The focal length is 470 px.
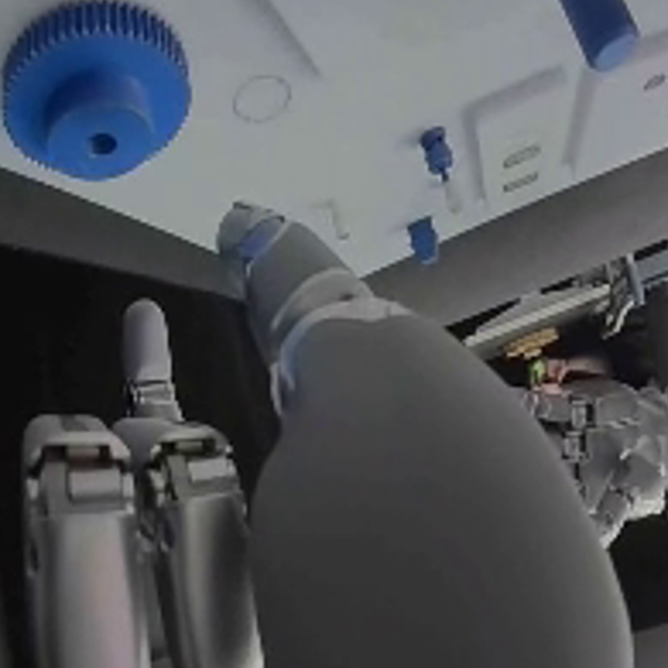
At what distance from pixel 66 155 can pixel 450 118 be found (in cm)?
17.1

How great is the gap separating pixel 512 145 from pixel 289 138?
0.417 ft

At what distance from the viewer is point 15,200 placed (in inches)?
6.23

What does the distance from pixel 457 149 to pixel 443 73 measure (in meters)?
0.067

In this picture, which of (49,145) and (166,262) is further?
(166,262)

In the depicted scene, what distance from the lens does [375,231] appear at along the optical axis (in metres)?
0.317

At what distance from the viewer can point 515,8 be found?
0.139m

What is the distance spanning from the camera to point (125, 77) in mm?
115

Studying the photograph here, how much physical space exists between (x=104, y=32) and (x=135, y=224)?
12.5 centimetres

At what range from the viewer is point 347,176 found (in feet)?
0.781

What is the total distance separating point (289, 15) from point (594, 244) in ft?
1.851

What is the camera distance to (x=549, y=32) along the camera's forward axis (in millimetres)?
172

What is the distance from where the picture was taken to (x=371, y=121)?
0.657 feet

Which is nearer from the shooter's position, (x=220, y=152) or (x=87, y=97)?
(x=87, y=97)

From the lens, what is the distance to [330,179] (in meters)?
0.236

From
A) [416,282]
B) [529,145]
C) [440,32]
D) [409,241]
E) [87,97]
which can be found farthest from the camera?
[416,282]

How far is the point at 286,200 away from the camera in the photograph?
9.46 inches

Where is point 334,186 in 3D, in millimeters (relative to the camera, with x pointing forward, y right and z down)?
(243, 1, -63)

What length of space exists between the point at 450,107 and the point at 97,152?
6.15 inches

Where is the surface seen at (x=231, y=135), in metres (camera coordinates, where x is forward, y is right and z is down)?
(0.177, -0.040, -0.064)

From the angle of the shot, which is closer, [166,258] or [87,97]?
[87,97]

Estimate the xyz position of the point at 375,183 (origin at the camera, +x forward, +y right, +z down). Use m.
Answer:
(0.256, 0.024, -0.067)

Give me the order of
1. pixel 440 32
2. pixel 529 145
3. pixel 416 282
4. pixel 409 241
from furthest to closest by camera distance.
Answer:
pixel 416 282
pixel 409 241
pixel 529 145
pixel 440 32
